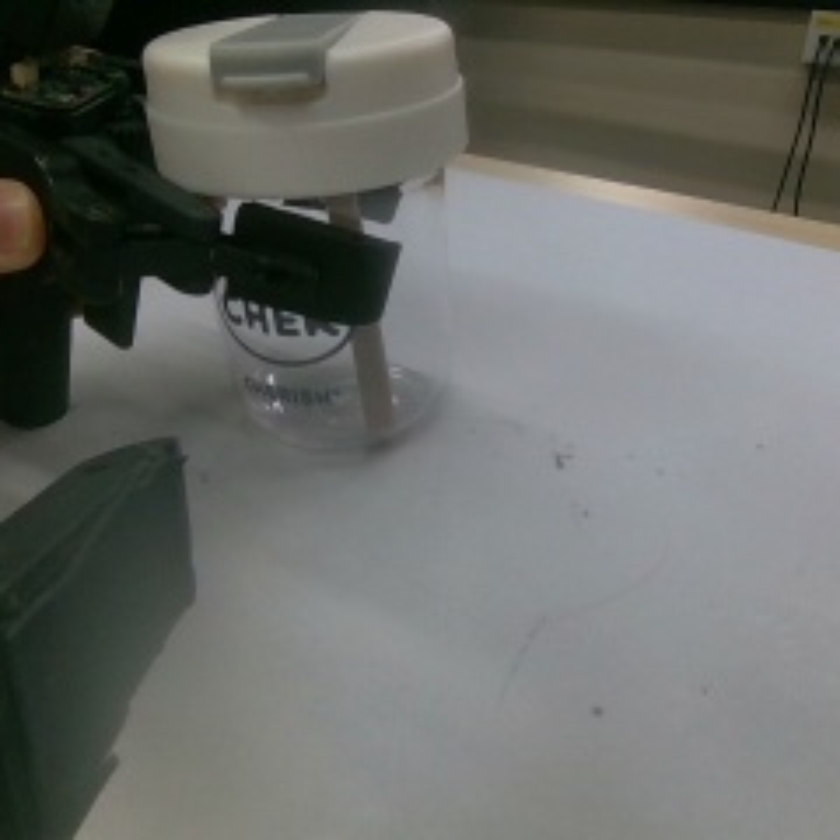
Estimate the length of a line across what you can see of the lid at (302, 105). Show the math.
Real span ~ 7.5 cm
Opposite edges: (148, 117), (462, 93)
Apparent span = sqrt((462 - 148)**2 + (117 - 93)**2) = 315 px
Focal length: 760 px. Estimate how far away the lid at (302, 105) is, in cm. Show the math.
Distance from the camera = focal length * real span / apparent span = 760 * 7.5 / 315 = 18.1 cm
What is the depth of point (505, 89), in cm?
160.3
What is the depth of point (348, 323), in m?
0.190
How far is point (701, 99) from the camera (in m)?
1.415
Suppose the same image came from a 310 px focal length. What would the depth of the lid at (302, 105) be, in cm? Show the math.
Distance from the camera = focal length * real span / apparent span = 310 * 7.5 / 315 = 7.4 cm
